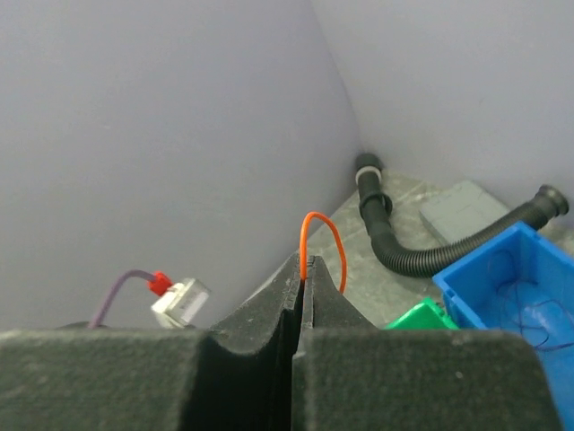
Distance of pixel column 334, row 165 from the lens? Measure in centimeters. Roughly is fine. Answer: 88
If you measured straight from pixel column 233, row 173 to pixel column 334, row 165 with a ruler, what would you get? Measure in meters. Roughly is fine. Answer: 0.26
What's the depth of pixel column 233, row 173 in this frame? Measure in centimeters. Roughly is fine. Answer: 73
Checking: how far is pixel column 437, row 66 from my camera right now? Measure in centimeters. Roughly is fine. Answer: 60
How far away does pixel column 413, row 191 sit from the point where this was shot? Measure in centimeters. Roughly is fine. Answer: 81
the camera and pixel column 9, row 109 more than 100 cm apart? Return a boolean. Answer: false
